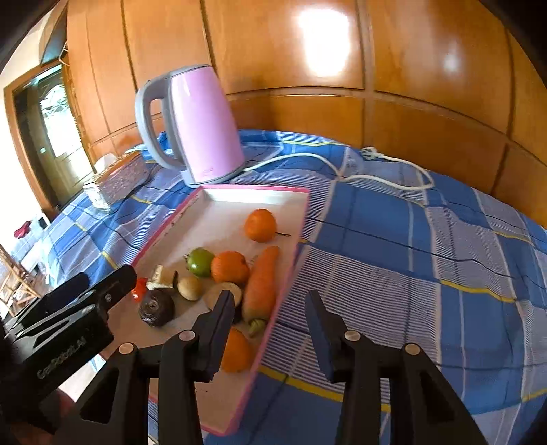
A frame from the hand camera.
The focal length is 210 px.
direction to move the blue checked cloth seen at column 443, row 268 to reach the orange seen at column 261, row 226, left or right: left
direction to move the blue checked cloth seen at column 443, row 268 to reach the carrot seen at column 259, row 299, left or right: left
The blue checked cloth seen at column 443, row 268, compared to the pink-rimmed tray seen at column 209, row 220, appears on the right side in the image.
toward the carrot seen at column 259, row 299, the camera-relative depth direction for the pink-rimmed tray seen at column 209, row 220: closer
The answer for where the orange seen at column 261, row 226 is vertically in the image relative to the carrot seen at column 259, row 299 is up.
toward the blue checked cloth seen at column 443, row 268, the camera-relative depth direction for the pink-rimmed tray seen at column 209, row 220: closer
